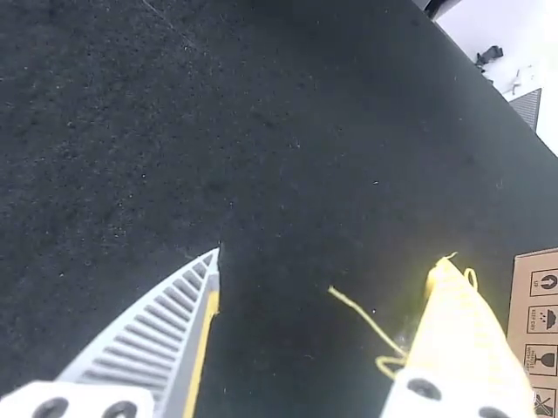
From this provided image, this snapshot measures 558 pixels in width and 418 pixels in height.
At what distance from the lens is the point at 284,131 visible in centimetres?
26.3

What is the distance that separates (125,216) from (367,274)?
152mm

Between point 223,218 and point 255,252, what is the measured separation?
2.7 centimetres

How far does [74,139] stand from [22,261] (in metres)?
0.066

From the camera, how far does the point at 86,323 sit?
178mm

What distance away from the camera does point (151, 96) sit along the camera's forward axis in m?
0.229

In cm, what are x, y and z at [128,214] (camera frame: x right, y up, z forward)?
(-7.6, -0.3, 20.1)

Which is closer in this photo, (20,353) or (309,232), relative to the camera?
(20,353)

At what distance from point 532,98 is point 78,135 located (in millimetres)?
1525

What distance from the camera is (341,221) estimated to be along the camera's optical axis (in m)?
0.260

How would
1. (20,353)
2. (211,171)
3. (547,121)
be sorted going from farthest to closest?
(547,121) → (211,171) → (20,353)

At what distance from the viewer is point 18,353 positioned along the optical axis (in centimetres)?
16.7

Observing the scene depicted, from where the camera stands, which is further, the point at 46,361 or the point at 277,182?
the point at 277,182

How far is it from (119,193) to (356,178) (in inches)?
6.17

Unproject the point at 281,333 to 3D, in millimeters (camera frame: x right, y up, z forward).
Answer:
(2, -69, 217)

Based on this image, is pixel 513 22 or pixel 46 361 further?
pixel 513 22

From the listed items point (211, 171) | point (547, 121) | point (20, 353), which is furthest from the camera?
point (547, 121)

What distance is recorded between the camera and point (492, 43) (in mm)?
1643

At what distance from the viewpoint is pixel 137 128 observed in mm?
219

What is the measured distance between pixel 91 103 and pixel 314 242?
5.88 inches

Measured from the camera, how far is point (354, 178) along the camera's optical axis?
277 mm

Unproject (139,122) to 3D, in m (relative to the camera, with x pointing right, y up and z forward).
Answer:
(-0.077, 0.049, 0.221)

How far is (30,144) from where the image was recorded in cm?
19.6
